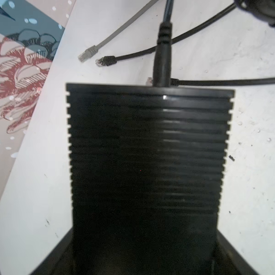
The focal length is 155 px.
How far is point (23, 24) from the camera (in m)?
0.355
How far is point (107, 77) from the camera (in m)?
0.282
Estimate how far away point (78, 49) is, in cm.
33.6
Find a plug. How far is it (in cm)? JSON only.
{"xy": [162, 62], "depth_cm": 6.6}
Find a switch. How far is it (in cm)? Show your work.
Position in the image: (146, 155)
Opposite edges: (71, 178), (221, 184)
Span in pixels = sqrt((221 - 71)^2 + (184 - 178)^2) = 150 px
Physical span ≈ 6.4 cm
Distance from the camera = focal length * physical span / span in pixels = 155 * 6.4 / 150 = 6.6 cm
